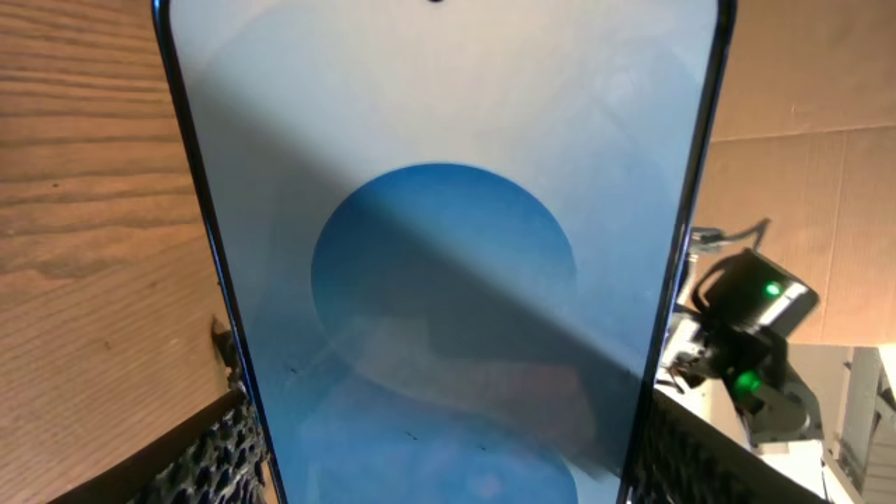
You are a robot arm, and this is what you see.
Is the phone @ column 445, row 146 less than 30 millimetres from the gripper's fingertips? no
